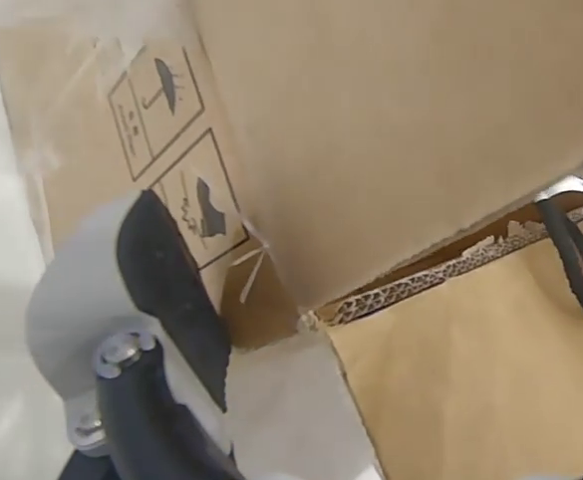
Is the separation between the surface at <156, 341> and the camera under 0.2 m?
yes

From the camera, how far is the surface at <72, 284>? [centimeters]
about 9.8 cm

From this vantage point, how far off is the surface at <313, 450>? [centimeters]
about 29.5 cm

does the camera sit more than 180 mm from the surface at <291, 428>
yes

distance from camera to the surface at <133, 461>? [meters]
about 0.078 m

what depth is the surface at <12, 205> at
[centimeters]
about 25.3 cm

